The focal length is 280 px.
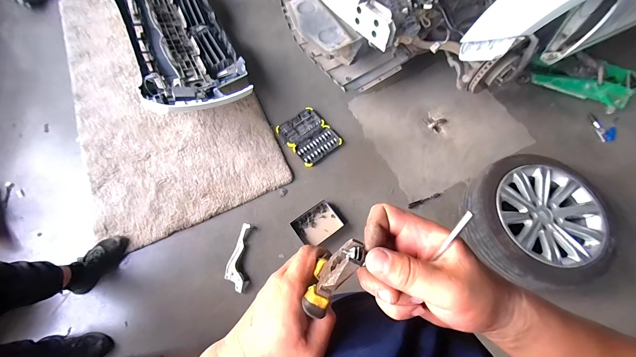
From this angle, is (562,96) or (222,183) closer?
(222,183)

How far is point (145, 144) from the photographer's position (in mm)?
1629

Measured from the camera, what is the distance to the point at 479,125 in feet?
5.676

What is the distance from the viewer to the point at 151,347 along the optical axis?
1.239 m

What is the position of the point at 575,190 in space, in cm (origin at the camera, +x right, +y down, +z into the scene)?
(123.7, 5.6, 133.6)

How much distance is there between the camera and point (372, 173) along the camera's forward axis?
1576mm

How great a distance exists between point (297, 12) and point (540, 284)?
6.256 ft

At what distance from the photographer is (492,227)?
1.230 metres

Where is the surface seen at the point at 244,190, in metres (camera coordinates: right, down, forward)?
(-0.394, 0.063, 1.500)

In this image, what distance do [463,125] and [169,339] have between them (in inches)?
77.48

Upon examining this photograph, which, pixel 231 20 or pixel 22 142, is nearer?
pixel 22 142

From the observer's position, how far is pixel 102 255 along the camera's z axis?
1311 millimetres

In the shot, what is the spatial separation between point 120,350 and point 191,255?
0.468 meters

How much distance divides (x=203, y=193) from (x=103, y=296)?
0.640 metres

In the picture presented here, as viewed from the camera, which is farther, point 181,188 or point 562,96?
point 562,96

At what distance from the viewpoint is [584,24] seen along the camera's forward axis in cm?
141.3

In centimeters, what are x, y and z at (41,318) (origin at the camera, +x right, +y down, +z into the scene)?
(-117.1, 59.3, 117.9)

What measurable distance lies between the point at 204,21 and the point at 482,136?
2.023 meters

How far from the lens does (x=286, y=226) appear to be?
140.7 centimetres

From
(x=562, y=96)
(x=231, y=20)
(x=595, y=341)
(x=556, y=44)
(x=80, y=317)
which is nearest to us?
(x=595, y=341)

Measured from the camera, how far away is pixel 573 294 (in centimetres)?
120.2

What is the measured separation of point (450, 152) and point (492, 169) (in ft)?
1.127

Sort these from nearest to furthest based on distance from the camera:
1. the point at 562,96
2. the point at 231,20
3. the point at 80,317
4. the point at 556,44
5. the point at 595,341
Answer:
the point at 595,341, the point at 80,317, the point at 556,44, the point at 562,96, the point at 231,20
